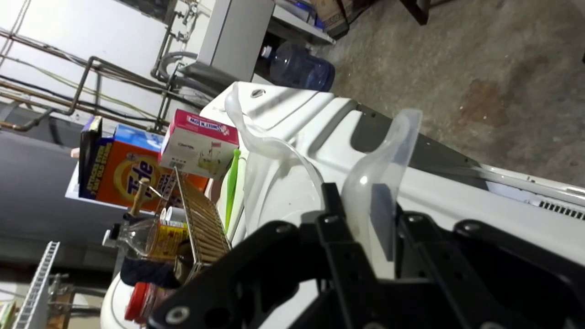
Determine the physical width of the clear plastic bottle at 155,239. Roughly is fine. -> 7 centimetres
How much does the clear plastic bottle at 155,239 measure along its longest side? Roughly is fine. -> 13 centimetres
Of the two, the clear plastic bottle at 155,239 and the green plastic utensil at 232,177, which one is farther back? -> the green plastic utensil
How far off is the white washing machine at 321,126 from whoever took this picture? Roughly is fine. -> 59 centimetres
